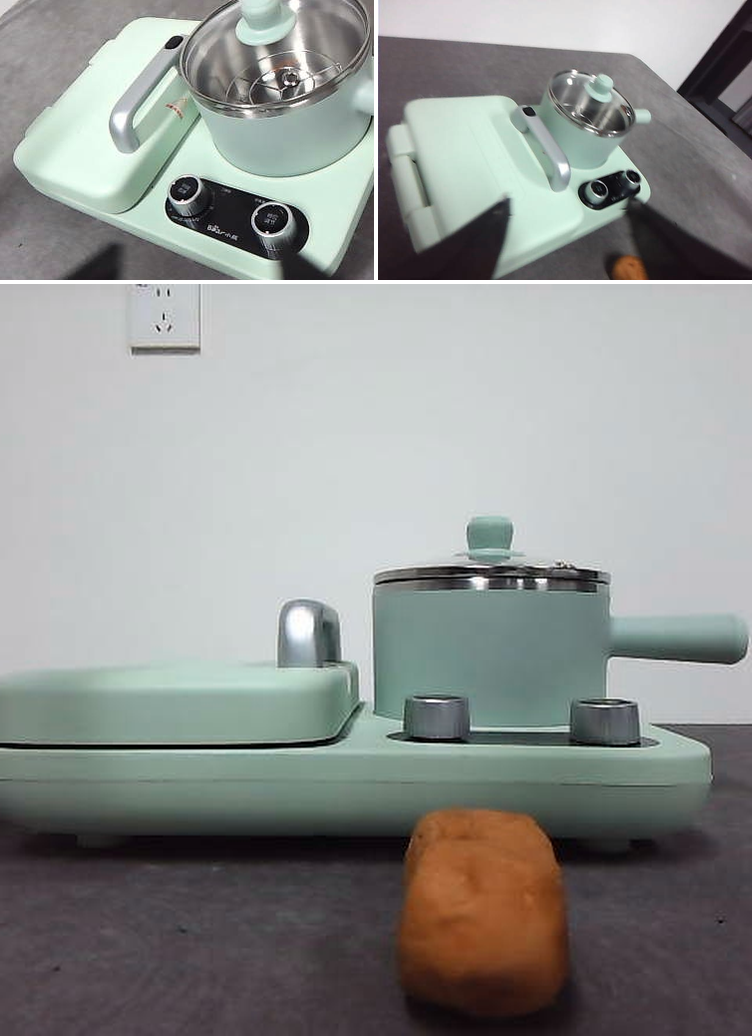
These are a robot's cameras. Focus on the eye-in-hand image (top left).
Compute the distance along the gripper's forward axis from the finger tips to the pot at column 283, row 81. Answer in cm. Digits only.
27.1
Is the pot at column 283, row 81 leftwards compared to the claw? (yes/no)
No
